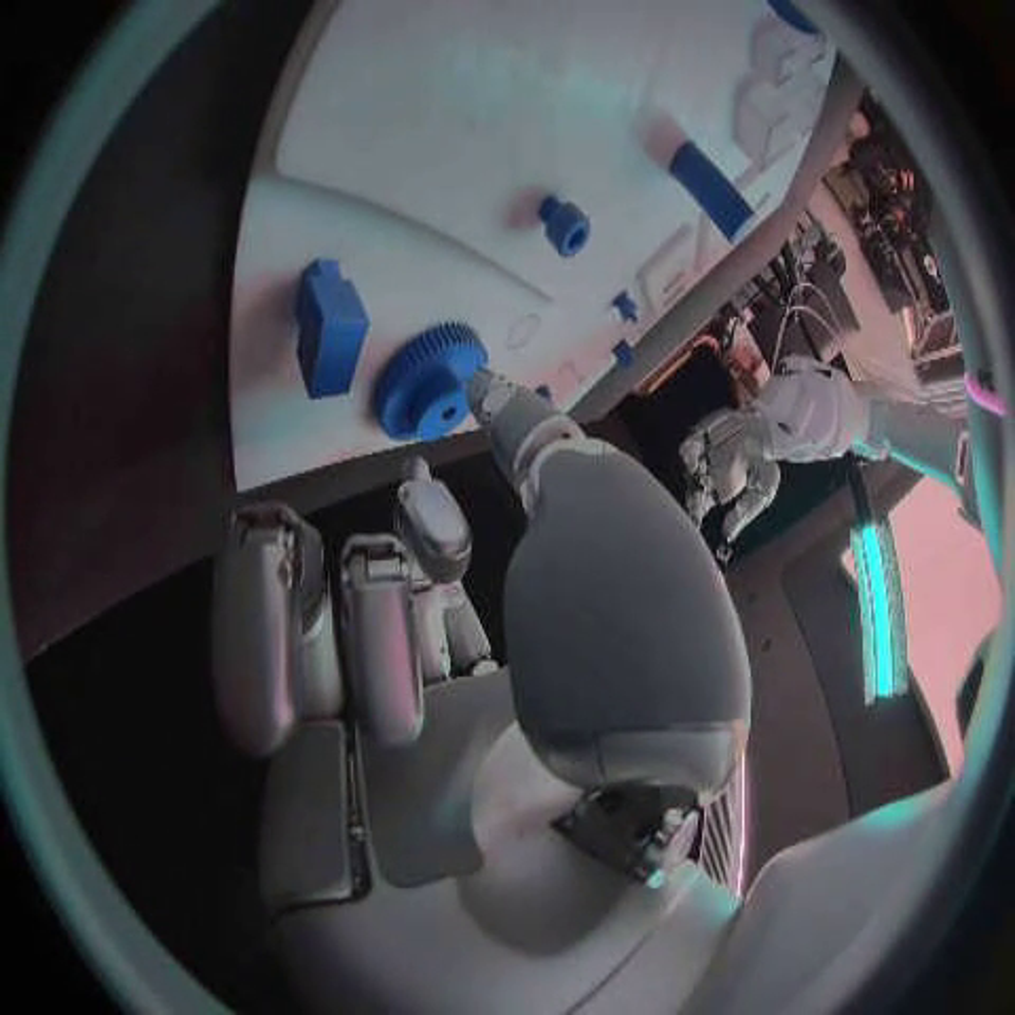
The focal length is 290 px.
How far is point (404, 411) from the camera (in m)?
0.125
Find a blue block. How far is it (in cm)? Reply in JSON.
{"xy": [328, 326], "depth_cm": 5.4}
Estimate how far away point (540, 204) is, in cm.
7.5
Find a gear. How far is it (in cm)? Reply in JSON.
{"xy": [432, 381], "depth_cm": 11.9}
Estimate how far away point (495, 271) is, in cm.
10.5
